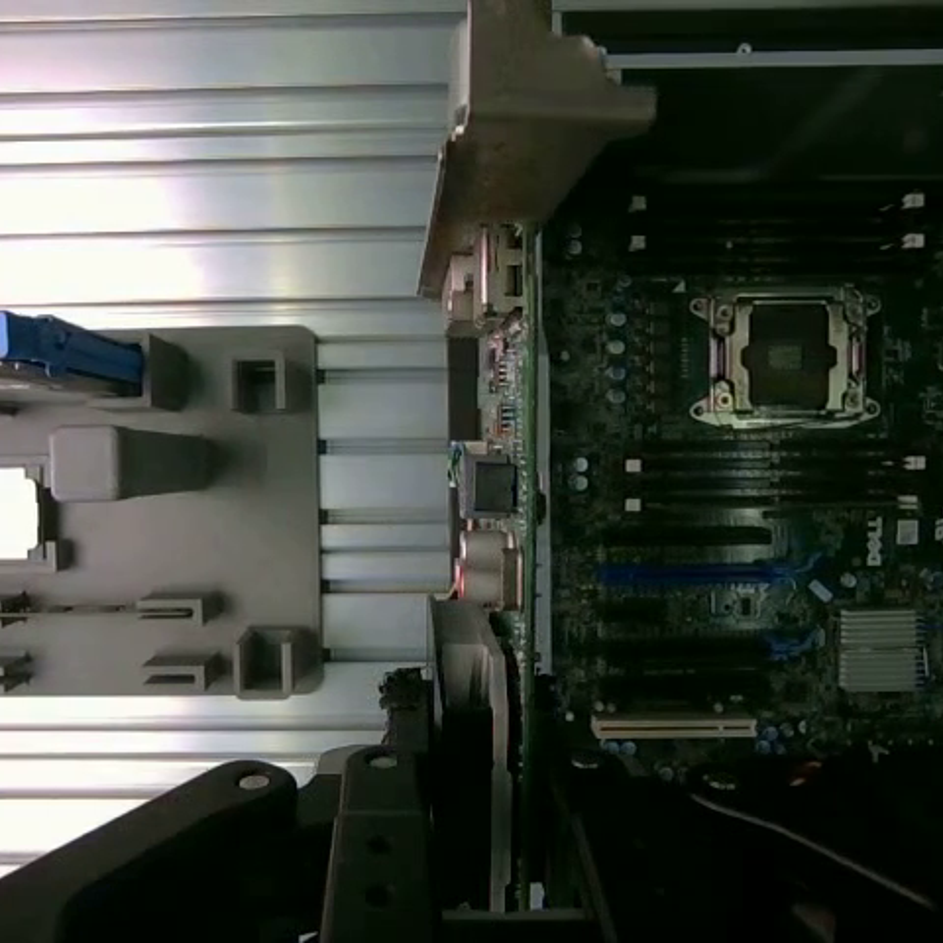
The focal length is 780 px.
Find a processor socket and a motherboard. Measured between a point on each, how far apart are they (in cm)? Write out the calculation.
Processor socket: at (784, 344), depth: about 41.1 cm
Motherboard: at (806, 407), depth: about 41.1 cm
Offset in the image plane: about 3.6 cm
Depth offset = 41.1 - 41.1 = 0.0 cm
Distance = sqrt(offset in the image plane^2 + depth offset^2) = sqrt(3.6^2 + 0.0^2) = 3.6 cm
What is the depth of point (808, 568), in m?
0.415
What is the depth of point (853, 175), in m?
0.401
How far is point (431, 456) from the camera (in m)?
0.438
